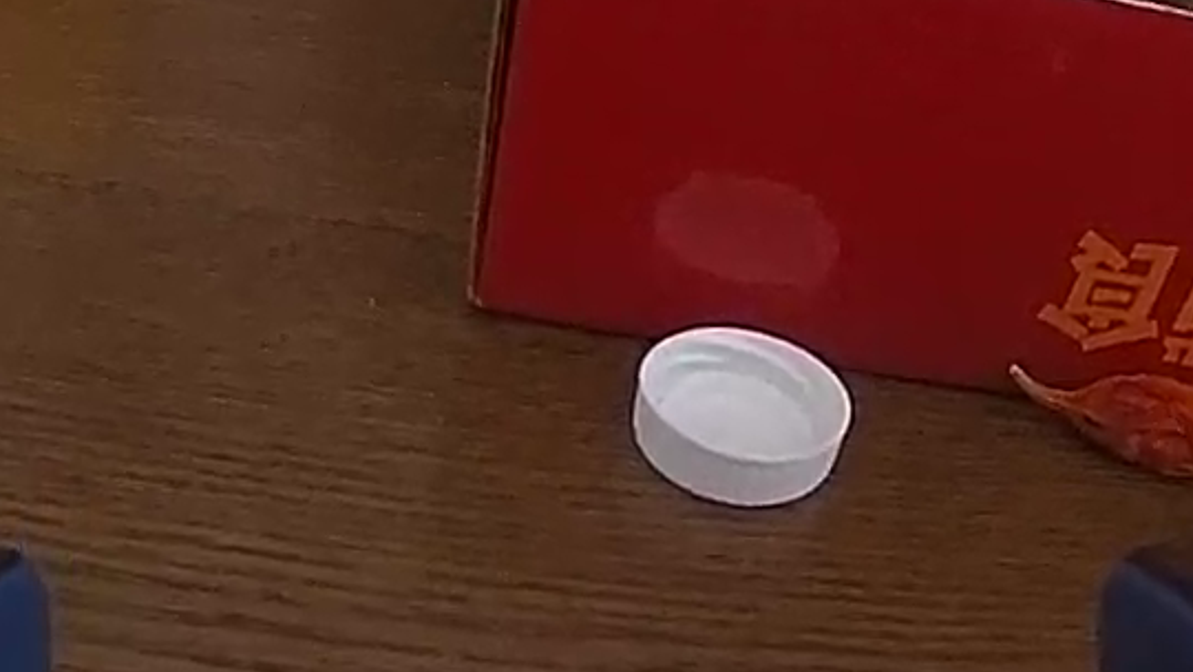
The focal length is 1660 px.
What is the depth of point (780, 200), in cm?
23.5
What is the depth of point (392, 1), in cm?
34.8
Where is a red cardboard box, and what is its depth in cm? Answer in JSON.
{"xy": [849, 151], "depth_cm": 23.0}
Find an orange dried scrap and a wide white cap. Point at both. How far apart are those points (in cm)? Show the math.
Orange dried scrap: at (1156, 421), depth: about 23.7 cm
Wide white cap: at (738, 412), depth: about 22.4 cm
Gap in the image plane: about 6.6 cm
Depth gap = 23.7 - 22.4 = 1.3 cm
Straight-line distance = sqrt(gap in the image plane^2 + depth gap^2) = sqrt(6.6^2 + 1.3^2) = 6.7 cm
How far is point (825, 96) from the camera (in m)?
0.226
